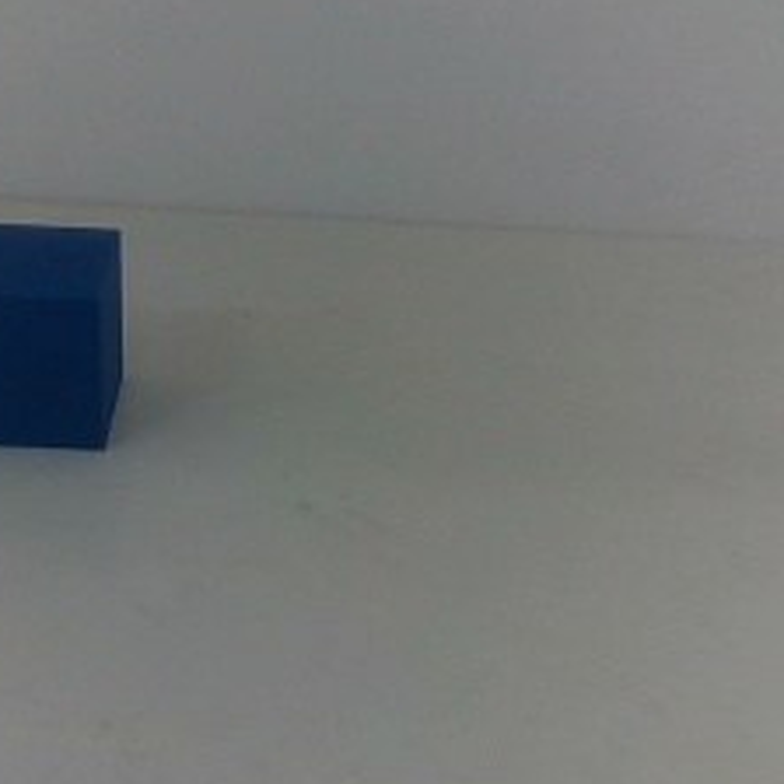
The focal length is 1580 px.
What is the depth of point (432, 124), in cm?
62.8
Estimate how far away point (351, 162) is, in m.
0.638
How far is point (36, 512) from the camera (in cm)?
44.4
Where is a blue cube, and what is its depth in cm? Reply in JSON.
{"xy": [22, 288], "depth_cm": 44.8}
